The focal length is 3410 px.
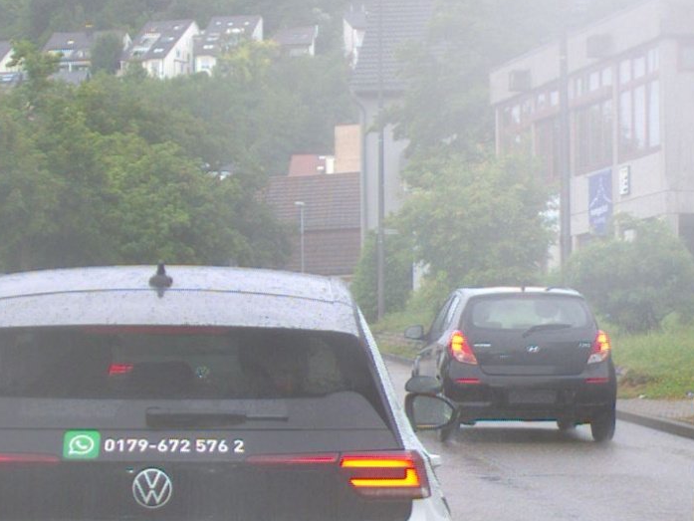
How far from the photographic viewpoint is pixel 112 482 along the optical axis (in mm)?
9262

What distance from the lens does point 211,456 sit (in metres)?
9.26

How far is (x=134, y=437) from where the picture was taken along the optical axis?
9.37 metres

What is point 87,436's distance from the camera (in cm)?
938

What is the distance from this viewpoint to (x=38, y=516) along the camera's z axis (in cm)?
927

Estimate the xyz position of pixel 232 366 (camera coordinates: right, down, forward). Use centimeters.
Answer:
(-31, 29, 928)

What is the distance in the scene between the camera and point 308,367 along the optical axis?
9.46m

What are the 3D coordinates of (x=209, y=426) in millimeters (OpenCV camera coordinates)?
(-375, 449, 9280)

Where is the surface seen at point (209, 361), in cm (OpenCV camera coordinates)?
(-38, 27, 935)

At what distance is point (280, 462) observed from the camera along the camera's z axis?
9.29m

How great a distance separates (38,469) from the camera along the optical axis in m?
9.16

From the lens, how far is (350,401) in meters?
9.24
